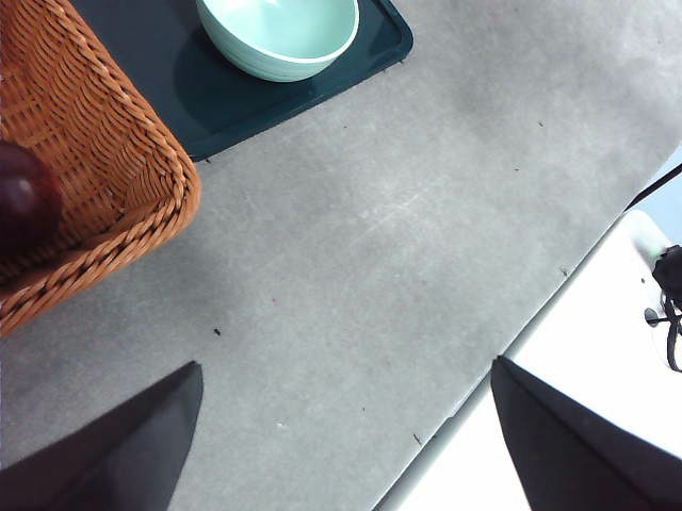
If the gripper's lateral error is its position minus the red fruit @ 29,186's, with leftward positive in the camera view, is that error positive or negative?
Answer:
Negative
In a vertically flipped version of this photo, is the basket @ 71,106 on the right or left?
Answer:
Left
